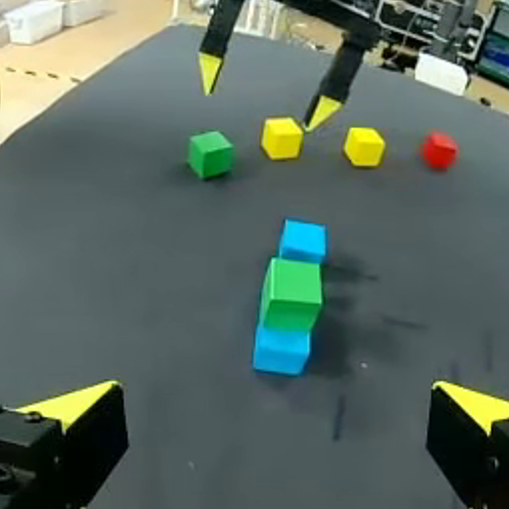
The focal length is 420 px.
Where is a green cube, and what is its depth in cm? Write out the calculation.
Location: (290, 290)
Endpoints: (287, 329), (298, 262)
Span in pixels = √((298 − 287)² + (329 − 262)²) = 68 px
Physical span ≈ 3.9 cm
Distance from the camera = focal length × physical span ÷ span in pixels = 420 × 3.9 ÷ 68 = 24.1 cm
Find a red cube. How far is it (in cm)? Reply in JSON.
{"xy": [436, 150], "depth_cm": 46.9}
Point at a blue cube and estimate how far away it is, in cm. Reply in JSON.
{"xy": [304, 244], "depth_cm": 30.5}
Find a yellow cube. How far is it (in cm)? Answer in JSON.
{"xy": [366, 146], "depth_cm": 43.3}
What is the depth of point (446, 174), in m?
0.476
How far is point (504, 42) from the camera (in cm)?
332.7
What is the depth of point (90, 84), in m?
0.475
